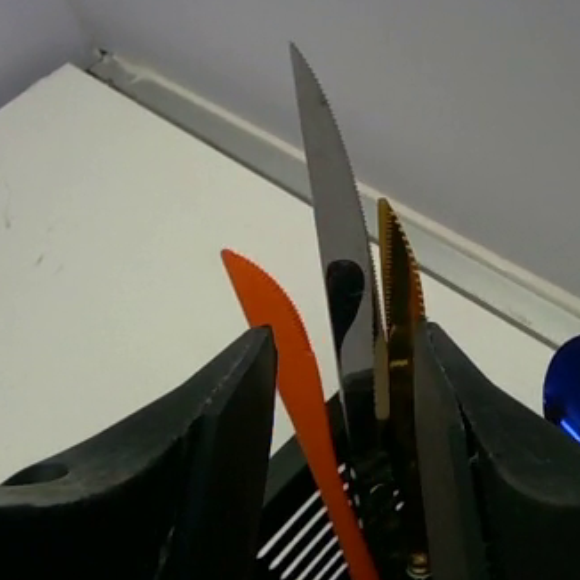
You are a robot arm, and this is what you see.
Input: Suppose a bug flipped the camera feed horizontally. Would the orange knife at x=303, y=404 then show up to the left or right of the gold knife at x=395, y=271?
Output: right
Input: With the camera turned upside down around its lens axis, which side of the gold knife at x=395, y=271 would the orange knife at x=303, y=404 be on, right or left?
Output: right
